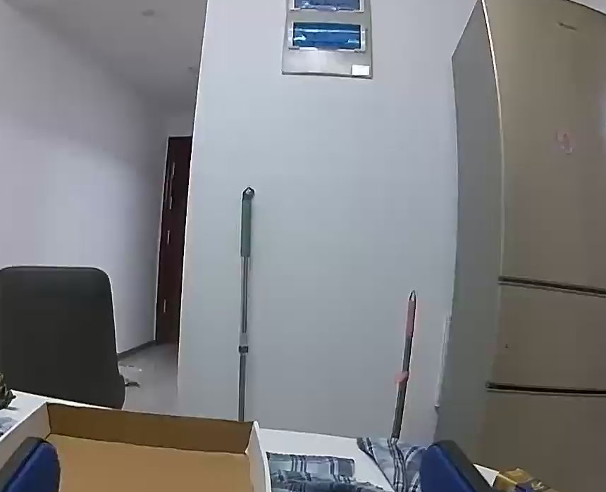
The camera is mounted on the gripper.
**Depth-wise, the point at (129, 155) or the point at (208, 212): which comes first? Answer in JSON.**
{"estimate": "point at (208, 212)"}

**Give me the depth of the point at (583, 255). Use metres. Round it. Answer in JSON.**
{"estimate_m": 0.9}

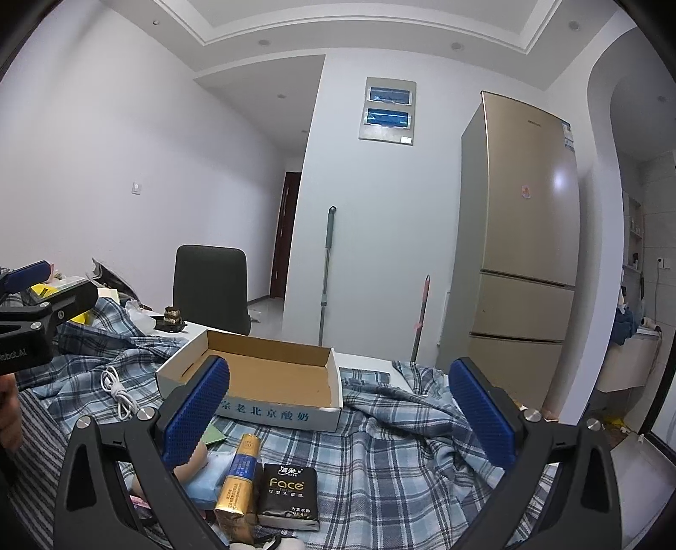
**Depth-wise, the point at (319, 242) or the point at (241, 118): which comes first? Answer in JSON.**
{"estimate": "point at (319, 242)"}

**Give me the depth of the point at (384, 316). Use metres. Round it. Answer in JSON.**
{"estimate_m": 1.5}

